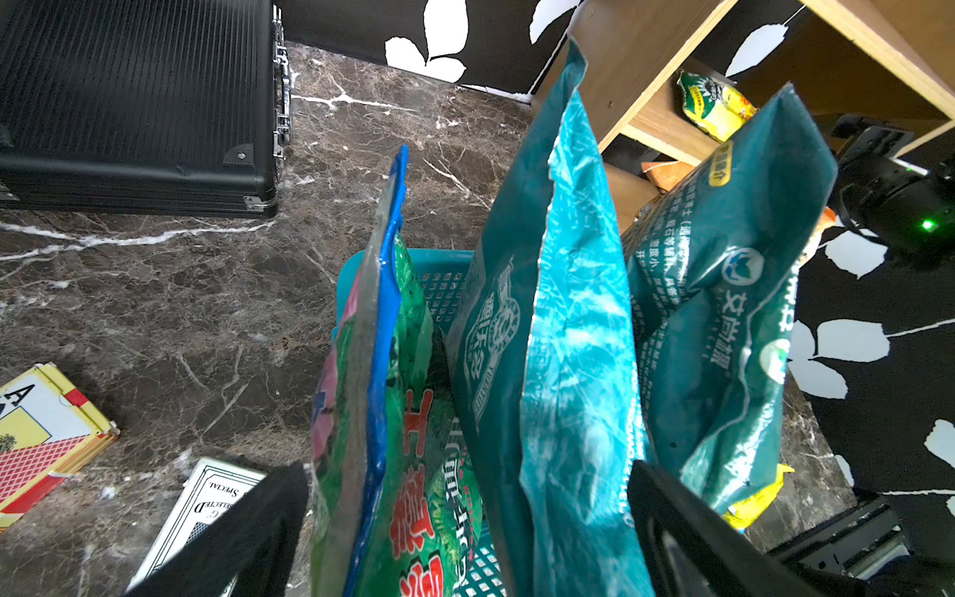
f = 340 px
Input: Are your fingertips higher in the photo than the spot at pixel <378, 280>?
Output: No.
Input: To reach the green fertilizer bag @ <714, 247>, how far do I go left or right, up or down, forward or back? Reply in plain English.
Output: Estimate: 12.9 cm right, 2.8 cm up and 10.3 cm forward.
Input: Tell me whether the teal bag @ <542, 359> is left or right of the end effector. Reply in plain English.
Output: Looks like right.
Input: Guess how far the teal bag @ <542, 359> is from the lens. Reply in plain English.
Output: 11.3 cm, roughly.
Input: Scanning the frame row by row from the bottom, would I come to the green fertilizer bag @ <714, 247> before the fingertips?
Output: No.
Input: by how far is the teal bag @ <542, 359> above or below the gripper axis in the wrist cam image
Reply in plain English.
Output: It's 1.7 cm up.
